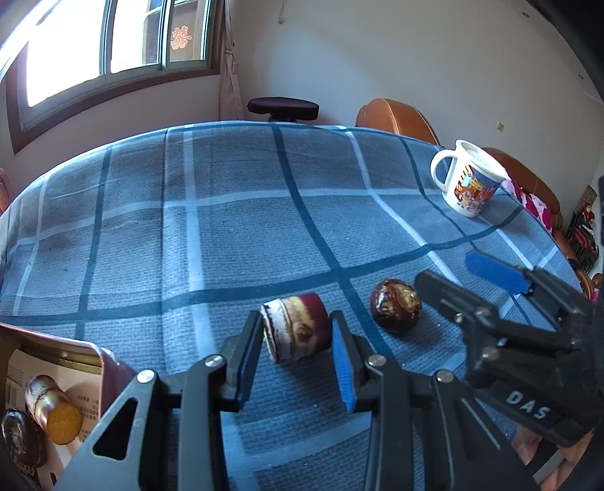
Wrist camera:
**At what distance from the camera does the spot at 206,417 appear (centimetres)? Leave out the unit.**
5

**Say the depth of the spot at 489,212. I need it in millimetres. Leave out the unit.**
288

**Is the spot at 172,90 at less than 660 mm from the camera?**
no

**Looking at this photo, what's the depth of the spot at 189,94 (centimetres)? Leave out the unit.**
129

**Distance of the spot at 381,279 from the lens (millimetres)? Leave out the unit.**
176

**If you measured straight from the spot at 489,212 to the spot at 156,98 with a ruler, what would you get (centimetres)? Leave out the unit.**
168

